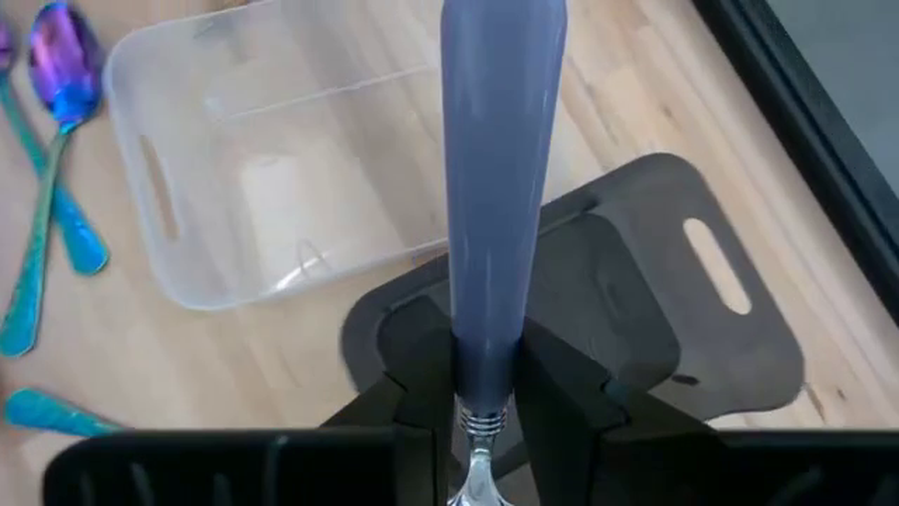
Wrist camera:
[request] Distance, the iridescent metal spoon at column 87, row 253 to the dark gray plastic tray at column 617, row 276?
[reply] 32.7 cm
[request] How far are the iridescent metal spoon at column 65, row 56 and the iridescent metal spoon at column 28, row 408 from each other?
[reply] 20.0 cm
